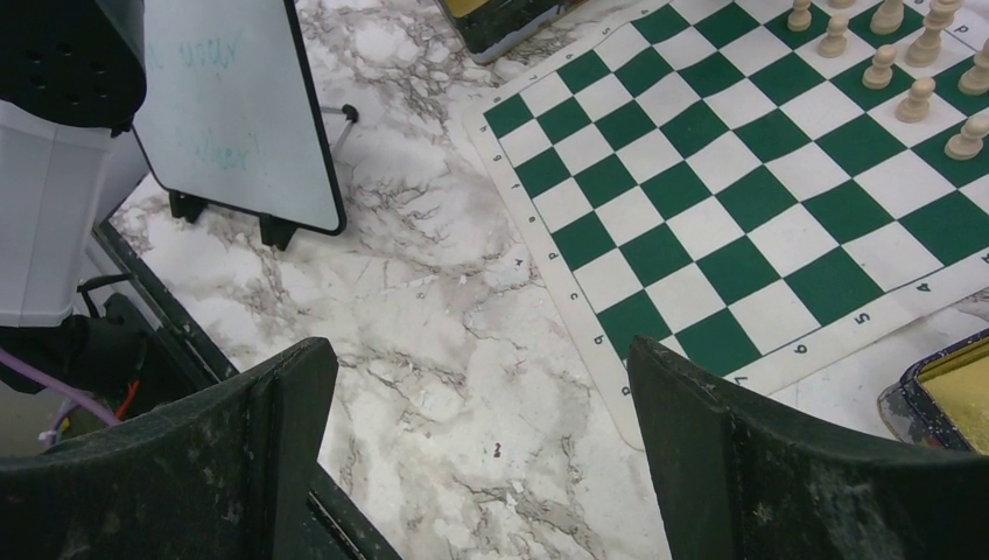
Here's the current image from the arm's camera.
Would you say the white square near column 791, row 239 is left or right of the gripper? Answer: right
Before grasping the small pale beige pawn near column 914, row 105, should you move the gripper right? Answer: yep
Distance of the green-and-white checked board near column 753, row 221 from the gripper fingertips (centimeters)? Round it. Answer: 26 cm
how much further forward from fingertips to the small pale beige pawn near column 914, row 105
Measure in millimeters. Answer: 203 mm
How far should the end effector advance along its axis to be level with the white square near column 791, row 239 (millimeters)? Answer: 144 mm
